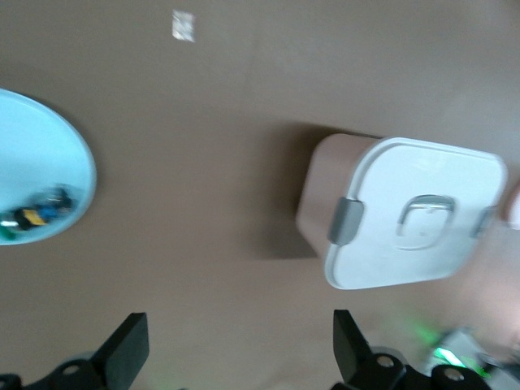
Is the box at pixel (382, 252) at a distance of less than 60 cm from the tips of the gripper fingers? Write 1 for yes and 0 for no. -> 1
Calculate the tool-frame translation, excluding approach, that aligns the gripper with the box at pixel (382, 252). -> 18.3 cm to the right / 4.1 cm down
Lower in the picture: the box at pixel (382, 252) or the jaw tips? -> the jaw tips
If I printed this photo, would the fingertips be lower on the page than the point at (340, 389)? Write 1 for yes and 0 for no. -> 0
